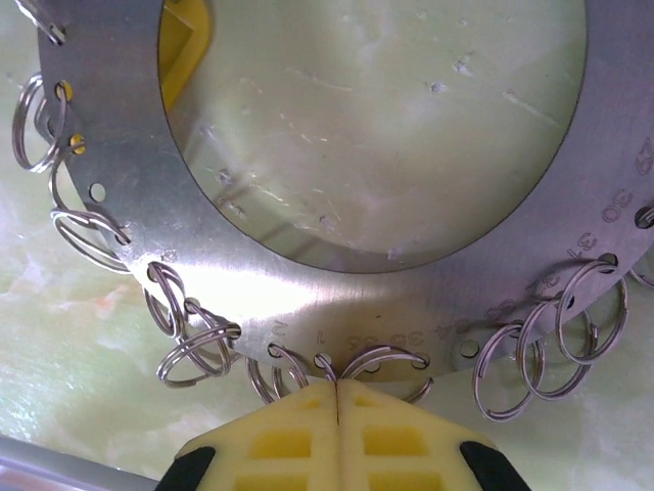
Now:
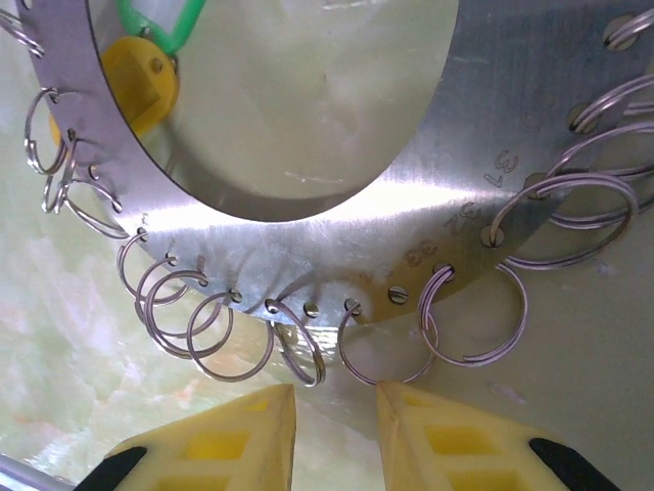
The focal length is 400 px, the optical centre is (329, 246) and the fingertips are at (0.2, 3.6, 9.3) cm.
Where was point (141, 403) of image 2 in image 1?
[41, 310]
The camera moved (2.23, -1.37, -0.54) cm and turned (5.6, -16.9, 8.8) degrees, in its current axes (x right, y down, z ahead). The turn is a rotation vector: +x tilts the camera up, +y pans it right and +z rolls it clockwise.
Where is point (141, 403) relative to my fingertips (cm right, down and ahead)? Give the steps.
Same point in image 1: (41, 310)
Lens distortion: small
Without the rotation = (41, 310) rotated by (-5.6, 16.9, -8.8) degrees = (201, 369)
Shift in x = 201 - 141 = 60 px
Pixels from centre = 201 - 329 = -128 px
Depth = (focal length × move right - pixels from centre × move ahead) / shift = (400 × 2.23 - (-128) × (-0.54)) / 60 = (892 - 69.12) / 60 = 822.88 / 60 = 13.7 cm
Right of the camera = (x - centre x) × depth / focal length = (141 - 329) × 13.7 / 400 = -6.4 cm
Down from the camera = (y - centre y) × depth / focal length = (403 - 246) × 13.7 / 400 = 5.4 cm
Offset = (right, down, depth) - fingertips = (-6.4, 5.4, 13.7) - (0.2, 3.6, 9.3) = (-6.6, 1.8, 4.4) cm
Between the fingers? no
